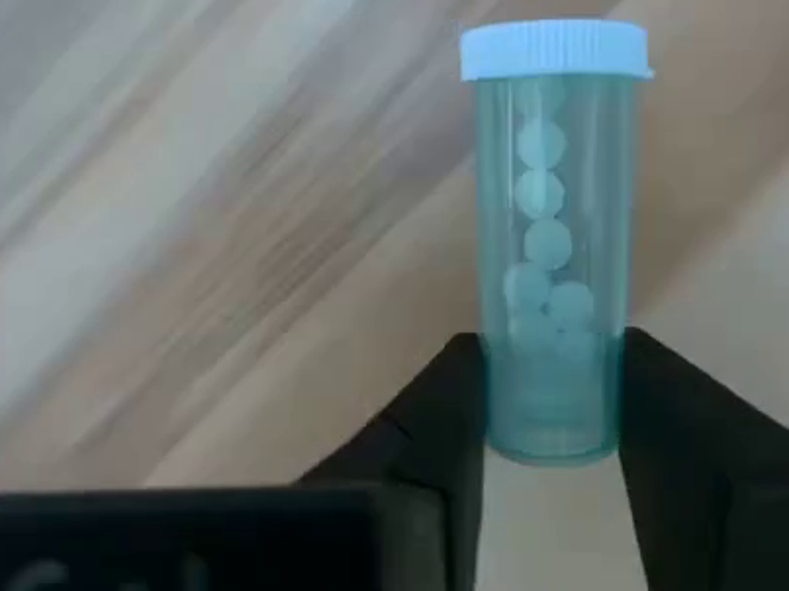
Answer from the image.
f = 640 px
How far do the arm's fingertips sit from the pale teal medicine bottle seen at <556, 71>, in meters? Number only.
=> 0.049
